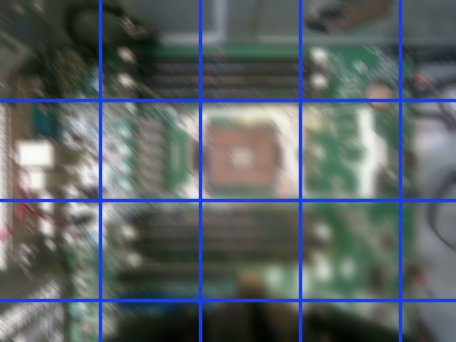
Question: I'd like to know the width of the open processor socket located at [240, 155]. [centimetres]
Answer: 8.7 centimeters

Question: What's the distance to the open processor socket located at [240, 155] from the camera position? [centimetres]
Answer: 23.0 centimeters

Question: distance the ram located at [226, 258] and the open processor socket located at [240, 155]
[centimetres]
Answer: 8.3 centimeters

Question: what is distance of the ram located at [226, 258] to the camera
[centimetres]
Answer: 22.4 centimeters

